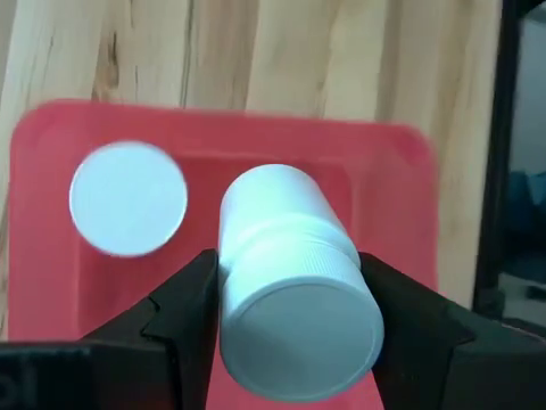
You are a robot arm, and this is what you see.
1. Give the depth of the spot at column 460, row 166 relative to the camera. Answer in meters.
About 0.270 meters.
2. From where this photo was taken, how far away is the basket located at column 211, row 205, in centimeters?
About 21.9 centimeters.
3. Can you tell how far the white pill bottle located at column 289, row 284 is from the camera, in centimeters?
About 7.5 centimeters.
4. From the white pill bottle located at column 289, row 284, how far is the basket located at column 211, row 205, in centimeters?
About 15.1 centimeters.
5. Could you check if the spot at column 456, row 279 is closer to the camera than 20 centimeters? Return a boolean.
False
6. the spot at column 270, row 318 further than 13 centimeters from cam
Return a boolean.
False
